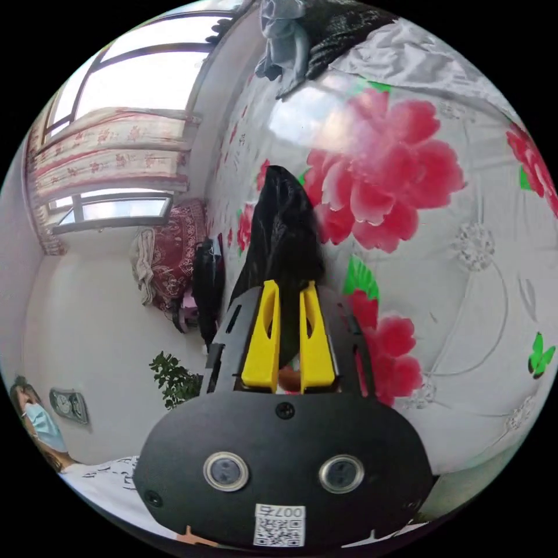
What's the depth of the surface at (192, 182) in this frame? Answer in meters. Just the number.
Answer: 1.695
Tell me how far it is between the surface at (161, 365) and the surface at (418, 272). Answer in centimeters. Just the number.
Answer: 151.8
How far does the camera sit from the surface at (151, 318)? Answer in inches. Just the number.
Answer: 65.1
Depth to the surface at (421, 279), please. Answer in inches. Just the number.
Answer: 4.9
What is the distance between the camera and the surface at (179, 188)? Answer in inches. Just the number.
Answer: 65.9
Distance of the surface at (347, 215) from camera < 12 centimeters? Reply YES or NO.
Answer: NO
